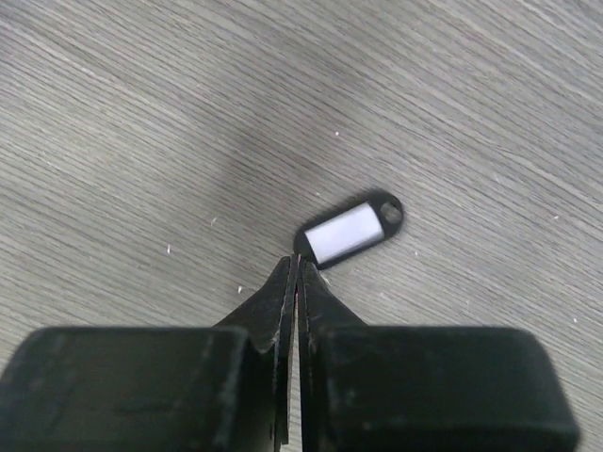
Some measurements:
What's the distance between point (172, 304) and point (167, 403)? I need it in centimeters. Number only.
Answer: 13.9
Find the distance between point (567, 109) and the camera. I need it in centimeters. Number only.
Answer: 15.5
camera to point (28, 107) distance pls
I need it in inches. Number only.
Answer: 5.6
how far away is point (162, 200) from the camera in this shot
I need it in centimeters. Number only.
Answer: 15.1
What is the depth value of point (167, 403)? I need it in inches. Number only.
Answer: 1.2
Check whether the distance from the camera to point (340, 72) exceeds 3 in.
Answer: yes
